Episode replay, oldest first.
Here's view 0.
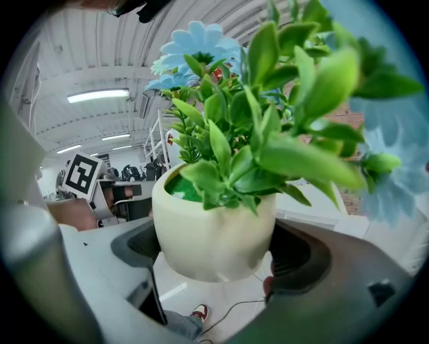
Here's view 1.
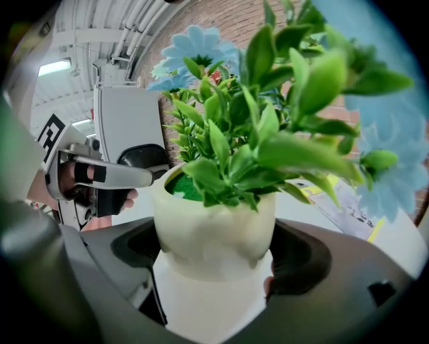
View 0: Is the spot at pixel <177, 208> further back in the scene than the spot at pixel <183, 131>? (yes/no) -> no
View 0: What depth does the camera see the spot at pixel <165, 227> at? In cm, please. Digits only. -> 6.1
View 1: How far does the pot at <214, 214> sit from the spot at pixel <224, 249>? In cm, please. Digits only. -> 2.5
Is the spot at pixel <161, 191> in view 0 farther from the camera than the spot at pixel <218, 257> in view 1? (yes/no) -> yes
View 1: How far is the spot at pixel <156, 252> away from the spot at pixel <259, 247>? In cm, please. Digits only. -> 9.2
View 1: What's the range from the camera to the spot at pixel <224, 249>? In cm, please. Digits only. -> 5.4
